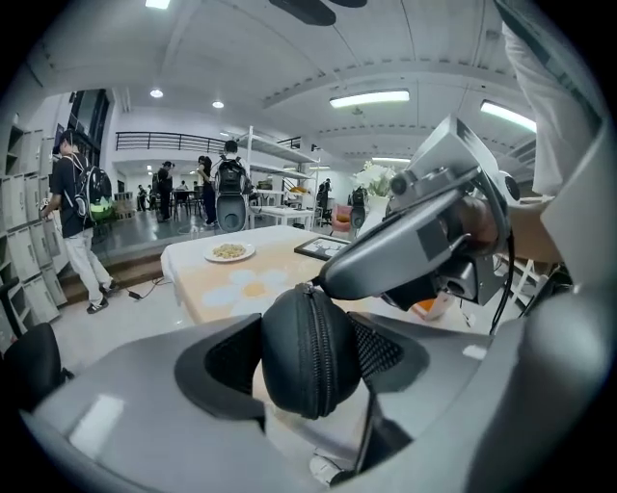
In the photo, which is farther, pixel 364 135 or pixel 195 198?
pixel 195 198

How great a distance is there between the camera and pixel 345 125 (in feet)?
9.68

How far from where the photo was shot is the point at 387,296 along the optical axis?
0.379 ft

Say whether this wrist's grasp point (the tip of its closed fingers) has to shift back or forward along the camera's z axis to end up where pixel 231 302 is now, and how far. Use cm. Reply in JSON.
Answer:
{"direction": "forward", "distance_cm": 11.4}

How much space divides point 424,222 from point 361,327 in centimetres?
6.8

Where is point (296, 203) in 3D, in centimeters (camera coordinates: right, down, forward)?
(-21.5, -98.5, 351.0)

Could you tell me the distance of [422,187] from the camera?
0.329 feet

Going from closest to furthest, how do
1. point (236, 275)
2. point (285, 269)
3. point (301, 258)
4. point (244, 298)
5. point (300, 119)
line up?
point (244, 298)
point (236, 275)
point (285, 269)
point (301, 258)
point (300, 119)

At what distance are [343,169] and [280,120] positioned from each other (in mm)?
2493

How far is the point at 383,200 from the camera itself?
0.39m

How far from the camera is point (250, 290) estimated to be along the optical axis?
0.865ft

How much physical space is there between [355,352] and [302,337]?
0.04 metres

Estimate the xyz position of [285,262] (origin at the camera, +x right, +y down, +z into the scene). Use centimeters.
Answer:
(-5.3, 5.2, 39.1)

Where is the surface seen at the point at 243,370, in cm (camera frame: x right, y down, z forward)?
(-3.5, 7.1, 6.3)

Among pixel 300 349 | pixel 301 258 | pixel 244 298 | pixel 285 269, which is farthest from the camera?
pixel 301 258

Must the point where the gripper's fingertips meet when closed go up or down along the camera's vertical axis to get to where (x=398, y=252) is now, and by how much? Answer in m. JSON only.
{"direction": "up", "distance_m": 0.048}

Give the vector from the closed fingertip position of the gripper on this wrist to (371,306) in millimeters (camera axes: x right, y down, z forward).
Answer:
(117, 66, 137)

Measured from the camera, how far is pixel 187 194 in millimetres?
3250

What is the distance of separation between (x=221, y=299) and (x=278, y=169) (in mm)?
2685

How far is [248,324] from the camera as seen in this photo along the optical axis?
7.4 cm

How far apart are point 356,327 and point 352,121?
4.07m

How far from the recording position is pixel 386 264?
2.82 inches

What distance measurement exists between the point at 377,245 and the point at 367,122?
157.45 inches

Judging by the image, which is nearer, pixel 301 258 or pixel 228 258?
pixel 228 258

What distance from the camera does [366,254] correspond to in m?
0.07

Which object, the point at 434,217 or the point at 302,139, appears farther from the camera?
the point at 302,139

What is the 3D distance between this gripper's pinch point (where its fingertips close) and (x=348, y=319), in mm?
33
